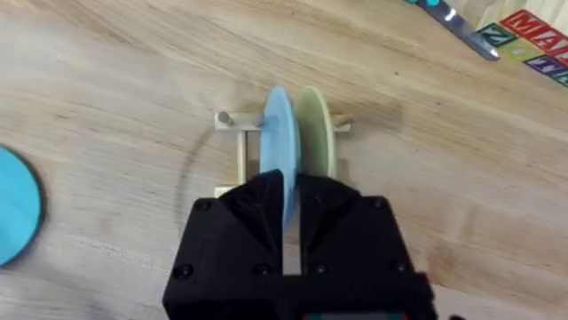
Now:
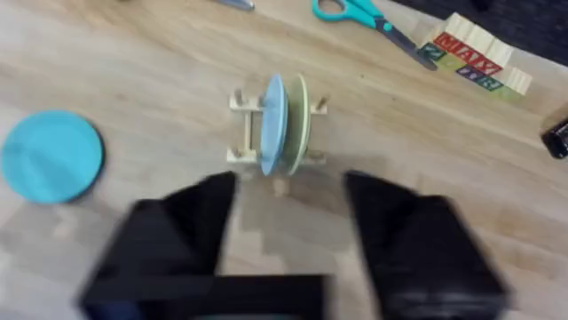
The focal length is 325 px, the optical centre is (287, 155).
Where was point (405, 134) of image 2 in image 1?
[453, 152]
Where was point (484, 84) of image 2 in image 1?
[561, 79]
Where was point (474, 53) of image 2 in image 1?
[561, 40]
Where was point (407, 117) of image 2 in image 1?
[457, 128]
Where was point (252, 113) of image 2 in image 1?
[247, 132]
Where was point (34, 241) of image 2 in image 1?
out of view
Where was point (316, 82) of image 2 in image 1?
[334, 84]
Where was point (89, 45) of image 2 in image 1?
[5, 41]
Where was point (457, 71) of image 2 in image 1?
[526, 62]
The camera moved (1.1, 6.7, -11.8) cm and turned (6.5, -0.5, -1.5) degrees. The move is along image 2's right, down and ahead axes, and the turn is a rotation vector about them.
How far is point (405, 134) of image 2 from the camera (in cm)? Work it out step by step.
In image 1: (453, 152)
Lens distortion: small
With the camera's turn undone = (453, 152) rotated by (-6.5, 0.5, 1.5) degrees = (457, 194)
Shift in y = 194 - 134 = 60 px
Pixels from centre = 194 - 155 = 39 px
Depth = (focal length * move down - pixels from centre * move ahead) / shift = (325 * 6.7 - 39 * (-11.8)) / 60 = (2177.5 - (-460.2)) / 60 = 2637.7 / 60 = 44.0 cm
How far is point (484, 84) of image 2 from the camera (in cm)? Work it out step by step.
In image 1: (561, 79)
Lens distortion: small
With the camera's turn undone = (561, 79) rotated by (-6.5, 0.5, 1.5) degrees = (562, 124)
Shift in x = 562 - 484 = 78 px
Pixels from centre = 562 - 287 = 275 px
Depth = (focal length * move right - pixels from centre * move ahead) / shift = (325 * 1.1 - 275 * (-11.8)) / 78 = (357.5 - (-3245)) / 78 = 3602.5 / 78 = 46.2 cm
